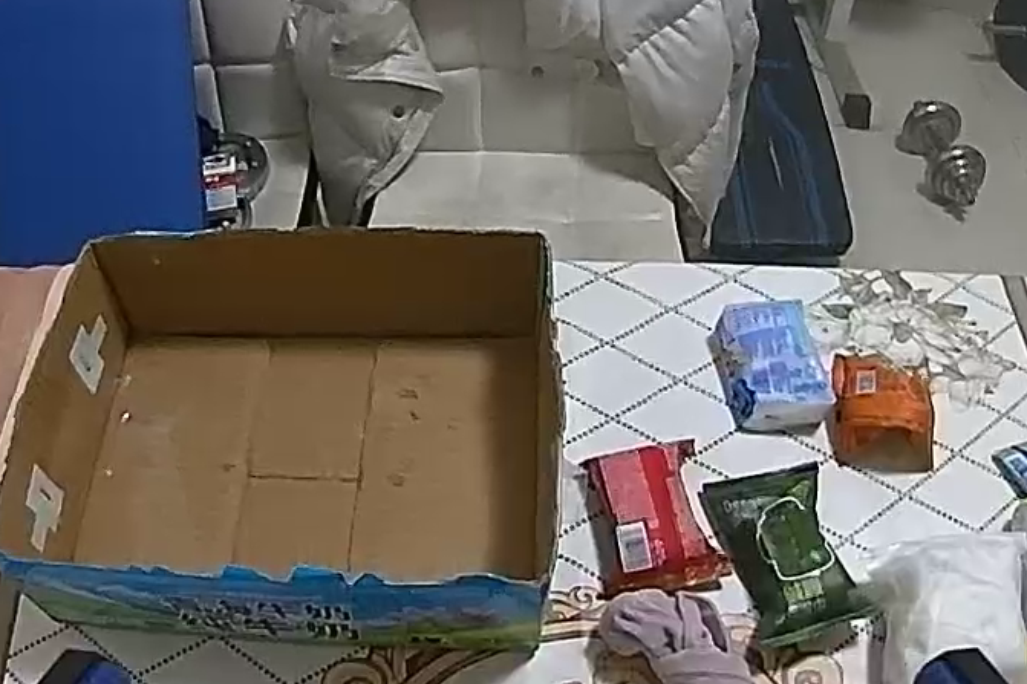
Which way should the blue-white pack at pixel (769, 361) be pushed to move it toward the middle of the photo, right or left?
(a) right
(b) left

(b)

To pass between the orange pack at pixel (880, 407) and the red pack at pixel (645, 514) without going around either, which side of the orange pack at pixel (880, 407) should the fingers skim past, left or right?
(a) right
(b) left

(b)

After exchanging the two side halves of this picture, would the right half contain the orange pack at pixel (880, 407)?
(a) yes
(b) no

(b)

